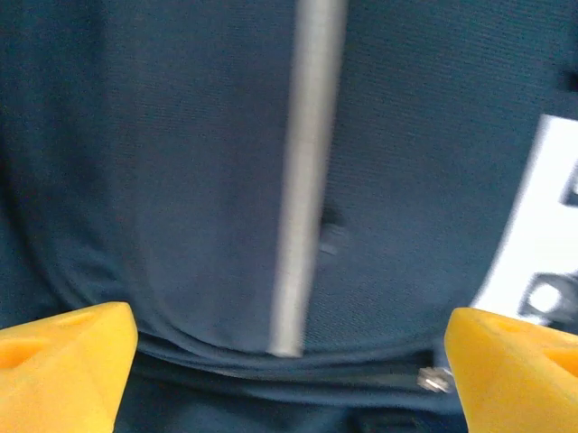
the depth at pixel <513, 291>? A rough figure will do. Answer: 7 inches
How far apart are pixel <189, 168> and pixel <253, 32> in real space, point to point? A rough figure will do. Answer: 2 inches
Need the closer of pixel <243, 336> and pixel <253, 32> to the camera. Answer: pixel <253, 32>
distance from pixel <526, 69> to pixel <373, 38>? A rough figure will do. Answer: 3 inches
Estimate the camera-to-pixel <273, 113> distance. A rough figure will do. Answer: 5 inches
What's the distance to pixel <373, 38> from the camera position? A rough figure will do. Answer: 5 inches
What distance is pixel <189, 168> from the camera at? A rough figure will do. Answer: 5 inches
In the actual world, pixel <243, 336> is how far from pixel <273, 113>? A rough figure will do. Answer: 4 inches
